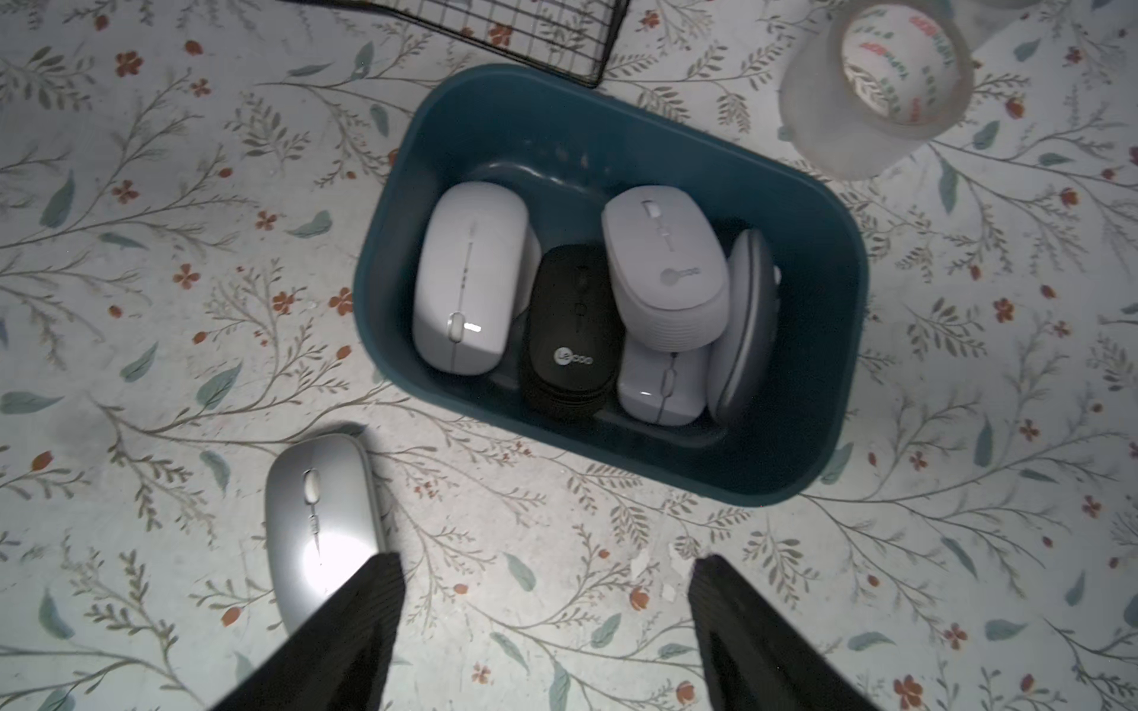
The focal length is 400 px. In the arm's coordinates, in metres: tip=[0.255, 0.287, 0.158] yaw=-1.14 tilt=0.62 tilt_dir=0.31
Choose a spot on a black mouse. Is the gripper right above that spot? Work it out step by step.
Black mouse: pixel (575, 329)
Going straight down, the gripper lands at: (533, 477)
Error right in the image ≈ 0.021 m
Error up in the image ≈ 0.079 m
Image right, in the arm's axes = (cos(yaw), sin(yaw)) = (cos(-1.14), sin(-1.14)) = (0.418, -0.909)
Image up, in the arm's axes = (-sin(yaw), cos(yaw)) = (0.909, 0.418)
Move = error right × image right + error up × image up = 0.021 × (0.418, -0.909) + 0.079 × (0.909, 0.418) = (0.081, 0.014) m
Target = tip + move = (0.255, 0.287) + (0.081, 0.014) = (0.336, 0.301) m
Distance to move = √(0.081² + 0.014²) = 0.082 m
Lined up (within 0.02 m)? 0.082 ≥ 0.02, so no
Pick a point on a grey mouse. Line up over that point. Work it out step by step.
Grey mouse: pixel (322, 509)
Going straight down, the gripper lands at: (533, 477)
Error right in the image ≈ -0.111 m
Error up in the image ≈ -0.013 m
Image right, in the arm's axes = (cos(yaw), sin(yaw)) = (cos(-1.14), sin(-1.14)) = (0.418, -0.909)
Image up, in the arm's axes = (-sin(yaw), cos(yaw)) = (0.909, 0.418)
Move = error right × image right + error up × image up = -0.111 × (0.418, -0.909) + (-0.013) × (0.909, 0.418) = (-0.058, 0.095) m
Target = tip + move = (0.255, 0.287) + (-0.058, 0.095) = (0.197, 0.382) m
Distance to move = √((-0.058)² + 0.095²) = 0.111 m
Lined up to begin with (within 0.02 m)? 0.111 ≥ 0.02, so no
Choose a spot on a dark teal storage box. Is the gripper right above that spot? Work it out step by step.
Dark teal storage box: pixel (507, 124)
Going straight down, the gripper lands at: (533, 477)
Error right in the image ≈ -0.019 m
Error up in the image ≈ 0.189 m
Image right, in the arm's axes = (cos(yaw), sin(yaw)) = (cos(-1.14), sin(-1.14)) = (0.418, -0.909)
Image up, in the arm's axes = (-sin(yaw), cos(yaw)) = (0.909, 0.418)
Move = error right × image right + error up × image up = -0.019 × (0.418, -0.909) + 0.189 × (0.909, 0.418) = (0.164, 0.096) m
Target = tip + move = (0.255, 0.287) + (0.164, 0.096) = (0.419, 0.383) m
Distance to move = √(0.164² + 0.096²) = 0.190 m
Lined up (within 0.02 m)? 0.190 ≥ 0.02, so no
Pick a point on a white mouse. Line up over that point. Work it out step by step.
White mouse: pixel (480, 233)
Going straight down, the gripper lands at: (533, 477)
Error right in the image ≈ -0.032 m
Error up in the image ≈ 0.128 m
Image right, in the arm's axes = (cos(yaw), sin(yaw)) = (cos(-1.14), sin(-1.14)) = (0.418, -0.909)
Image up, in the arm's axes = (-sin(yaw), cos(yaw)) = (0.909, 0.418)
Move = error right × image right + error up × image up = -0.032 × (0.418, -0.909) + 0.128 × (0.909, 0.418) = (0.103, 0.083) m
Target = tip + move = (0.255, 0.287) + (0.103, 0.083) = (0.358, 0.370) m
Distance to move = √(0.103² + 0.083²) = 0.132 m
Lined up to begin with (within 0.02 m)? 0.132 ≥ 0.02, so no
